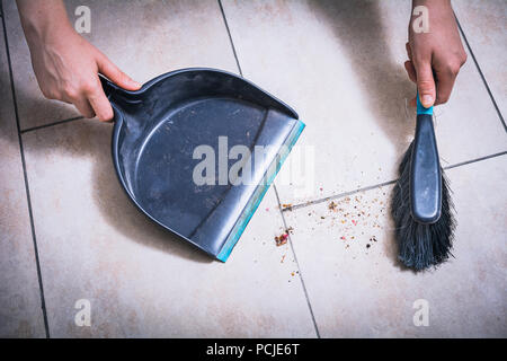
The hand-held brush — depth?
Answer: ~58.9 cm
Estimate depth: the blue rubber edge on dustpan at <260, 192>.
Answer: ~69.2 cm
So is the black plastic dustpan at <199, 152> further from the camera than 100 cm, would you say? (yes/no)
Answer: No
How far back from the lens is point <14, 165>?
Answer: ~73.5 cm
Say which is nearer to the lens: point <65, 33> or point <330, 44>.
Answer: Point <65, 33>
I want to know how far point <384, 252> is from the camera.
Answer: ~68.8 cm
